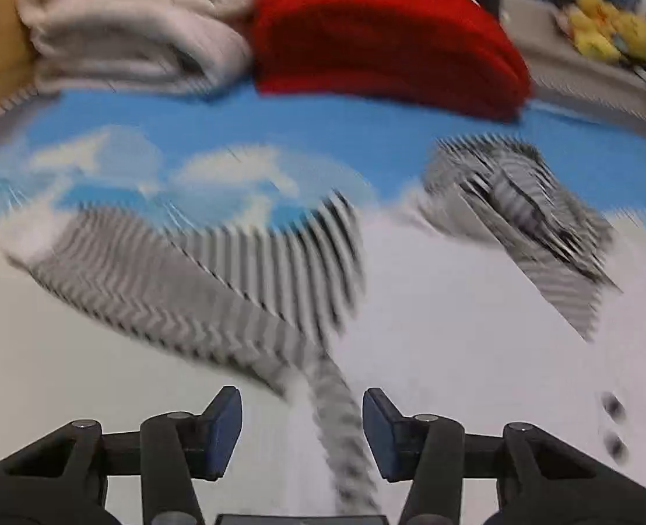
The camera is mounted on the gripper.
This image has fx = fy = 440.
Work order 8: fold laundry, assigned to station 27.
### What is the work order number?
The work order number is 8.

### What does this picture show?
Two crumpled black-and-white striped cloths lie on a white and blue printed surface in front of a black two-jawed gripper, with folded fabrics behind them.

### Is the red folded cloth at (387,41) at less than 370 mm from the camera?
no

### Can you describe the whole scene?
A black gripper with two open jaws reaches in from the bottom of a slightly blurry view, over a surface that is mostly white with a blue printed area further back. Two rumpled striped cloths lie on it, one left of center and one on the right. At the back are a folded whitish cloth, a folded red cloth and something yellow in the top right corner.

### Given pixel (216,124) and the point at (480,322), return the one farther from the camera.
That's pixel (216,124).

